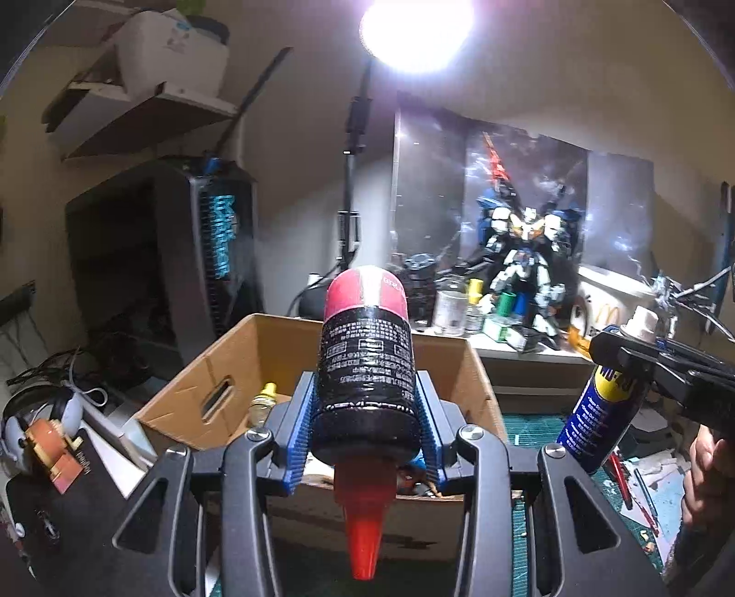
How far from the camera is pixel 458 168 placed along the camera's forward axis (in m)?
0.453

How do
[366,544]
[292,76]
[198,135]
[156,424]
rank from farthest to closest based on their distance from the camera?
[198,135] > [292,76] > [156,424] > [366,544]

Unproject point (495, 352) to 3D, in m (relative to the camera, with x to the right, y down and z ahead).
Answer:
(0.197, 0.068, 0.400)

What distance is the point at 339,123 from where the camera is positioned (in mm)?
458

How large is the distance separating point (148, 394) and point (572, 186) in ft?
3.523

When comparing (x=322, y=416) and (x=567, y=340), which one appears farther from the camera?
(x=567, y=340)

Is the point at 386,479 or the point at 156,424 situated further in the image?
the point at 156,424

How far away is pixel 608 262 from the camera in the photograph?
0.417 metres

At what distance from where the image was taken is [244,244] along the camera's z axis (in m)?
0.442

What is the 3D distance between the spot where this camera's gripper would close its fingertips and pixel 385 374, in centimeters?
3.8

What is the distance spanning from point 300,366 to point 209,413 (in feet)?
0.565

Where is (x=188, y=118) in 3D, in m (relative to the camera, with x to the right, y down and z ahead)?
(-0.343, -0.365, 0.374)

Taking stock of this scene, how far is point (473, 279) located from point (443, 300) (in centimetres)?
8.3

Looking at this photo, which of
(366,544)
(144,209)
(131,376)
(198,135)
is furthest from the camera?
(131,376)

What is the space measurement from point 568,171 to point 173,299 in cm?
74.8

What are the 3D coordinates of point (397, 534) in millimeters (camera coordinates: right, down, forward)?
(26, 193, 185)

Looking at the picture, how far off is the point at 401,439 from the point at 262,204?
22.00 inches

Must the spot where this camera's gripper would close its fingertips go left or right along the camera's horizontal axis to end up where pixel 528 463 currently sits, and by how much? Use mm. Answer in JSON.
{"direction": "right", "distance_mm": 48}

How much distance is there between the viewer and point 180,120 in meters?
0.370

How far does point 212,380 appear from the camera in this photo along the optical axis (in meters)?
0.321

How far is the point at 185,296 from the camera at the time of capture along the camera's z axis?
35.6 centimetres

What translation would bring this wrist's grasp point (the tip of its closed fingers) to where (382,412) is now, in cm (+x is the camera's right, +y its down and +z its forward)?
(0.5, -0.2, -4.6)

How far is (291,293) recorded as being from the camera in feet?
1.947

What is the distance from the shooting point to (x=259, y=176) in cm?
50.4

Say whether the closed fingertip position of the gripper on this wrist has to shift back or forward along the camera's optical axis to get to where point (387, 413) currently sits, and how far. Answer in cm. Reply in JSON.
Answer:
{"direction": "back", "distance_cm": 4.5}

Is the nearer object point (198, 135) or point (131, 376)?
point (198, 135)

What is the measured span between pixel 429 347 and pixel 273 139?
48.7cm
